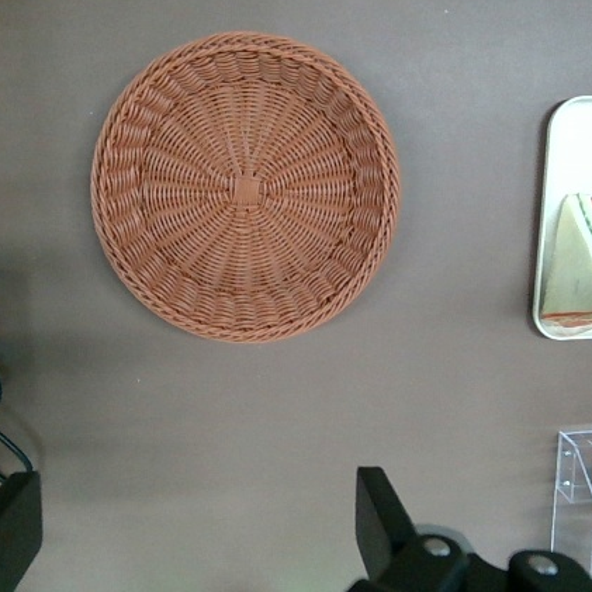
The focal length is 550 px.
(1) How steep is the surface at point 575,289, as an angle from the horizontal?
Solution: 88°.
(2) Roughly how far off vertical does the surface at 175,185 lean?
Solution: 84°.
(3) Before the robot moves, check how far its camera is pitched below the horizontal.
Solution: 75°.
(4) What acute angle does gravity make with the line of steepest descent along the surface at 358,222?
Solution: 47°.
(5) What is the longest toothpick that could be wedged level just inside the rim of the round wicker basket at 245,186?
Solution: 10.9 in.
